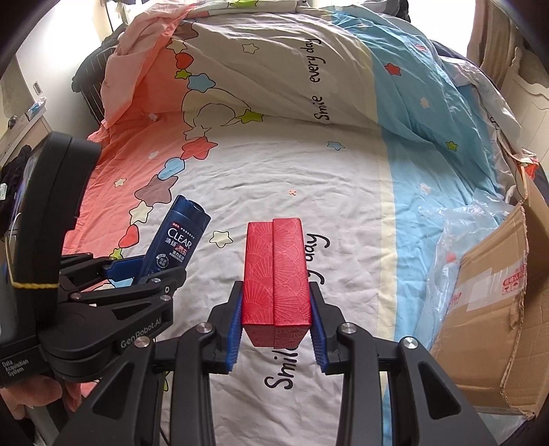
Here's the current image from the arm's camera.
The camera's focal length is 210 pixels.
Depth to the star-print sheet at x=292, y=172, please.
13.8 inches.
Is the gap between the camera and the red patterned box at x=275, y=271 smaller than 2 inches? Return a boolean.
false
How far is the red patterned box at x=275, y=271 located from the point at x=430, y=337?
Straight line: 10.4 inches.
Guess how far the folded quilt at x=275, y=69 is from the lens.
Close to 12.9 inches.
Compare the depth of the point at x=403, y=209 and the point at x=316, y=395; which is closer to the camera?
The point at x=316, y=395 is in front.
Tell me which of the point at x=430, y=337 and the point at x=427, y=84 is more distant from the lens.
The point at x=427, y=84 lies farther out.
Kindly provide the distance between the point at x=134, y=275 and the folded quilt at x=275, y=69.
They're about 16.7 inches apart.
